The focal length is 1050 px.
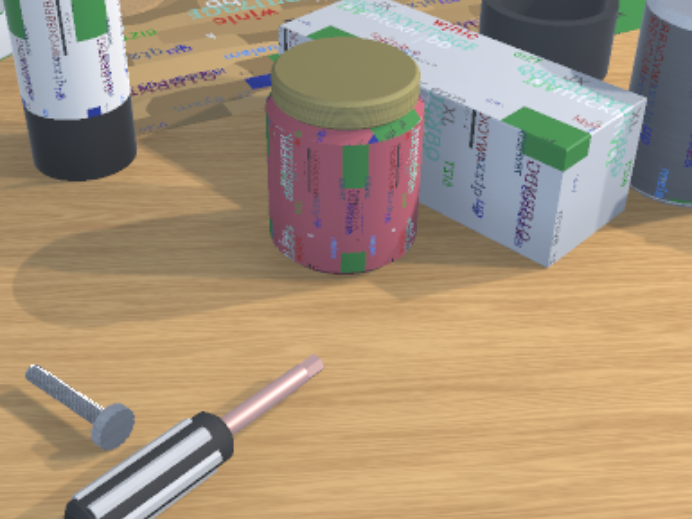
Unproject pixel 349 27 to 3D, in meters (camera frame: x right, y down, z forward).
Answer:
(0.002, -0.133, 0.602)

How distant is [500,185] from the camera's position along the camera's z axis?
536 millimetres

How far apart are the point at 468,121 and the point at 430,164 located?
0.04 m

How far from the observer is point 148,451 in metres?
0.41

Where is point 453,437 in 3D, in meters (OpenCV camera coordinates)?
(0.046, 0.075, 0.444)

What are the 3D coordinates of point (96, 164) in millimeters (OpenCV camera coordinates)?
(-141, -54, 594)

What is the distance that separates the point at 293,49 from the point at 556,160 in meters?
0.14

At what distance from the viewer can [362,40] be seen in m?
0.52

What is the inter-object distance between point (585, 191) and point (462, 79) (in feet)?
0.29

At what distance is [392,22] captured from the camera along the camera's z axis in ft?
2.00

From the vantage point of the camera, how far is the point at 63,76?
0.56m

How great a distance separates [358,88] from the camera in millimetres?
481

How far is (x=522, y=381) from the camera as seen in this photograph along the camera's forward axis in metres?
0.47

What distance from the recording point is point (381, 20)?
2.002ft

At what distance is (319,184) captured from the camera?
495 millimetres
